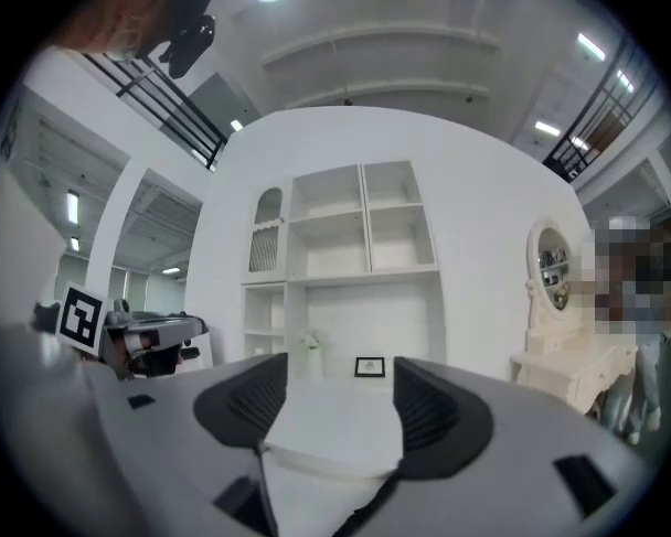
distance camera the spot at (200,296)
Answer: 1.253 metres or so.
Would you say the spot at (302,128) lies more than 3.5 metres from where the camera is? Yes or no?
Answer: No
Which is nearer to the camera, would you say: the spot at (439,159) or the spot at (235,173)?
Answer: the spot at (439,159)
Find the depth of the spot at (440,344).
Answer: It's 0.600 metres away.
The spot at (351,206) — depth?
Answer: Roughly 1.052 metres.
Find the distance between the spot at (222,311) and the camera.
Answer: Maybe 1.129 metres.
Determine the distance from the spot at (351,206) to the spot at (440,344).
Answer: I get 0.927 metres.
